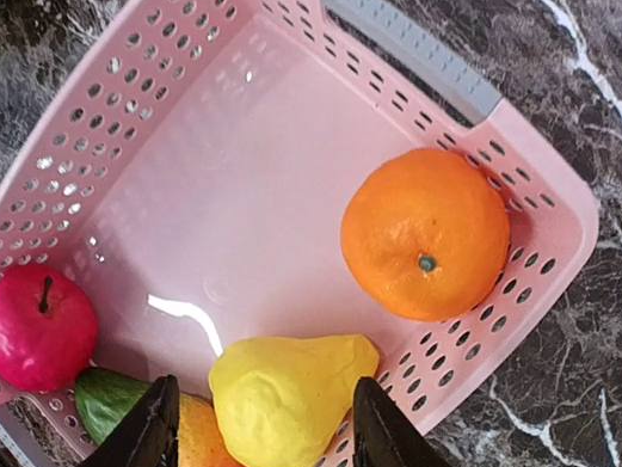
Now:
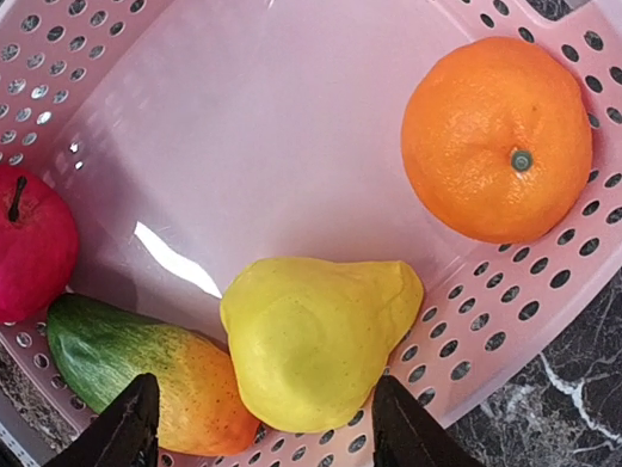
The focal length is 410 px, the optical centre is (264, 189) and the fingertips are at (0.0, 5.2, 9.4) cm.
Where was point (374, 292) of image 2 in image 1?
[326, 364]
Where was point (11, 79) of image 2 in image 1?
[34, 204]
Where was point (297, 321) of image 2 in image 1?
[258, 391]
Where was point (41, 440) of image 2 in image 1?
out of view
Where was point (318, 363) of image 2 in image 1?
[275, 422]
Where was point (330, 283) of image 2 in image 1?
[288, 359]
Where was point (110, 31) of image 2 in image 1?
[110, 156]
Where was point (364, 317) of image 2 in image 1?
[315, 385]
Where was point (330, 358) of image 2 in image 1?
[284, 418]
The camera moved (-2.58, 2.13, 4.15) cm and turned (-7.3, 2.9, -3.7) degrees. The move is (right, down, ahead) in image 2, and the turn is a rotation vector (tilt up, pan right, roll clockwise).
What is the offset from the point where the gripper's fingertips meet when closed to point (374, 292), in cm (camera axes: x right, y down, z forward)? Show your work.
Same point in image 1: (326, 364)
Lens distortion: noticeable, but triangulation still works here
Corrected for the turn = (326, 364) rotated by (7.3, -2.9, 3.7) degrees = (293, 307)
Shift in x = 293 - 374 = -81 px
Pixels from centre = 293 - 264 = 29 px
Depth = (focal length * move right - pixels from centre * move ahead) / shift = (410 * (-2.58) - 29 * 4.15) / (-81) = (-1057.8 - 120.35) / (-81) = -1178.15 / (-81) = 14.5 cm
Right of the camera ~ 4.1 cm
Down from the camera ~ 3.8 cm
Offset = (right, down, depth) - fingertips = (4.1, 3.8, 14.5) - (0.0, 5.2, 9.4) = (4.1, -1.4, 5.1) cm
Is that point where the fingertips would close? no
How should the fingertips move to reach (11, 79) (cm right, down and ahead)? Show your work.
Same point in image 1: (34, 204)
Lens distortion: too large to triangulate
Depth by eye ~ 14.4 cm
Right of the camera ~ -10.6 cm
Down from the camera ~ -4.6 cm
Offset = (right, down, depth) - fingertips = (-10.6, -4.6, 14.4) - (0.0, 5.2, 9.4) = (-10.6, -9.8, 5.0) cm
Is that point where the fingertips would close? no
